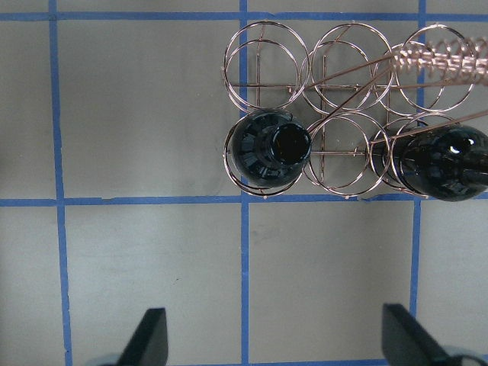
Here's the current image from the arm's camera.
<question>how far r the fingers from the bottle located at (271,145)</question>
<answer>Looks like 0.101 m.</answer>
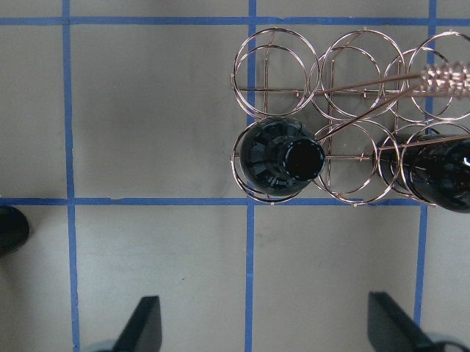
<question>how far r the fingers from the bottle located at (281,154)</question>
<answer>Looks like 0.088 m.</answer>
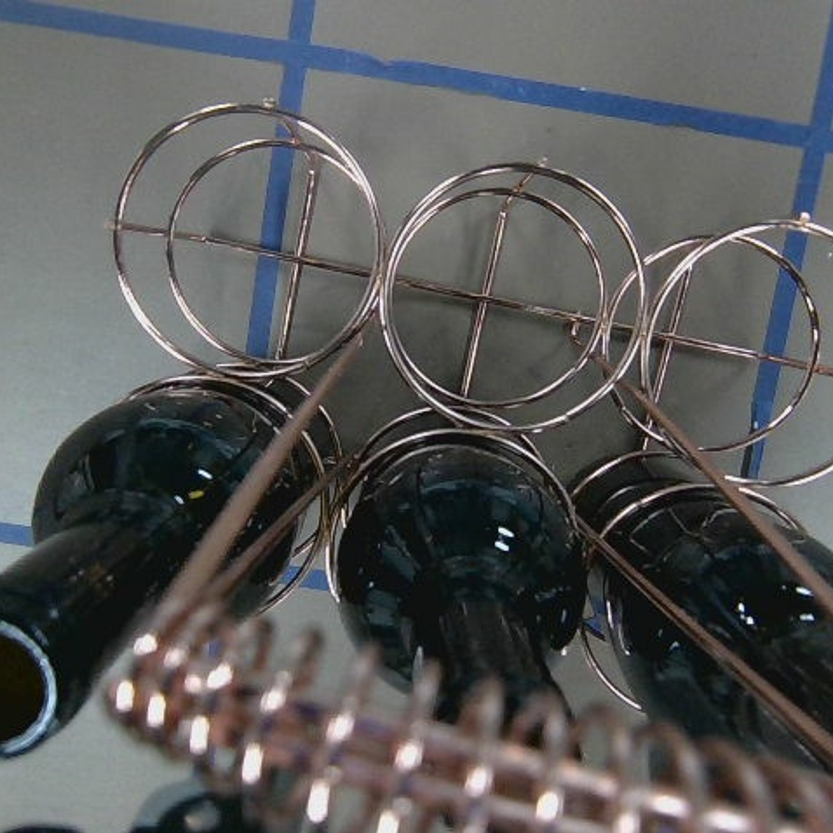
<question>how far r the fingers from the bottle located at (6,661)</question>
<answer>Looks like 0.086 m.</answer>
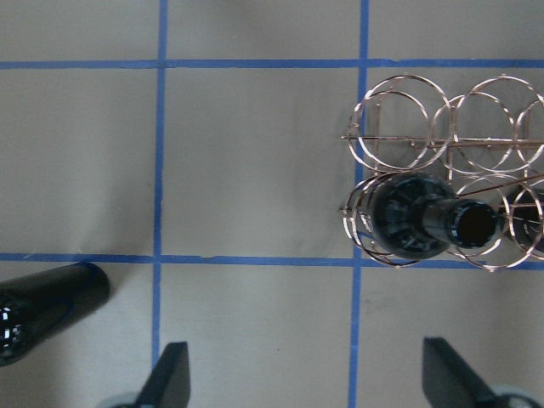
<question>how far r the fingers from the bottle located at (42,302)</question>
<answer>Looks like 0.305 m.</answer>
